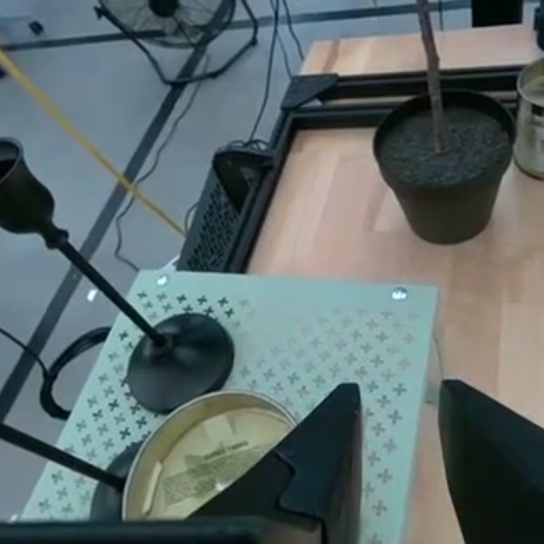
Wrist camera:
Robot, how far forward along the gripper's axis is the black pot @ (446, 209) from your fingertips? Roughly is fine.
14 in
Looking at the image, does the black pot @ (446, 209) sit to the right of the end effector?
yep
